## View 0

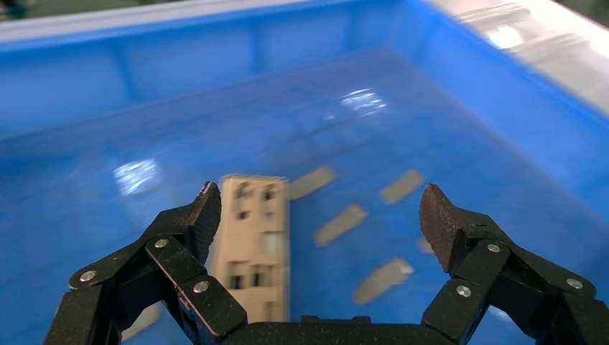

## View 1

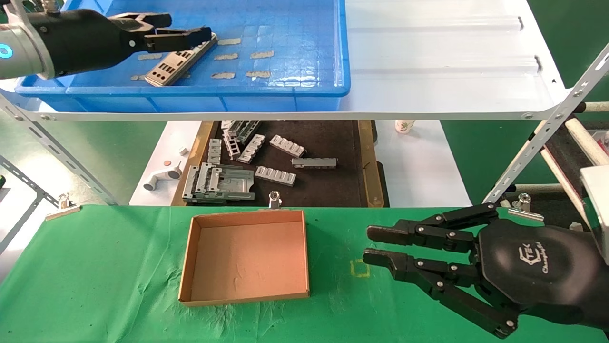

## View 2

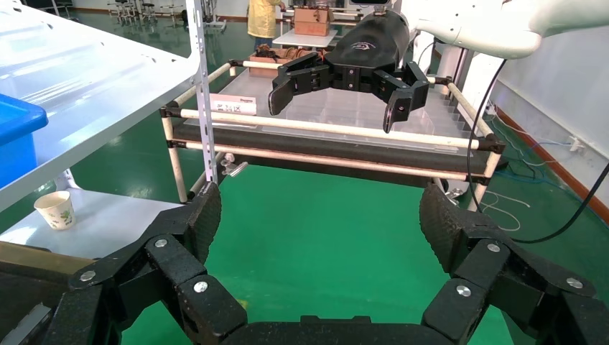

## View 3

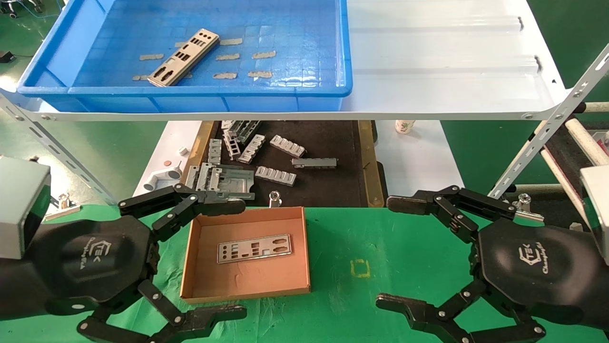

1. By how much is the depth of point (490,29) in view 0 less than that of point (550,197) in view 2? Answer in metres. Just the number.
1.620
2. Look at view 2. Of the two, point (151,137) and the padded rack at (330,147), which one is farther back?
point (151,137)
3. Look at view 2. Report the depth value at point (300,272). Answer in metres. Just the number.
0.570
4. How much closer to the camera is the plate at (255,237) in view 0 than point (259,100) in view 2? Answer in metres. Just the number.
1.025
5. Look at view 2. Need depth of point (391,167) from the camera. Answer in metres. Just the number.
0.963
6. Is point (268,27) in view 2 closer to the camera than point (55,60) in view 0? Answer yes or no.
No.
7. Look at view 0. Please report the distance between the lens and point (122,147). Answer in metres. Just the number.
0.248
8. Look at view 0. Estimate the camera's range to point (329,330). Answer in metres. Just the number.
0.072
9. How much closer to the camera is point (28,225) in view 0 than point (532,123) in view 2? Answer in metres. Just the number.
2.430
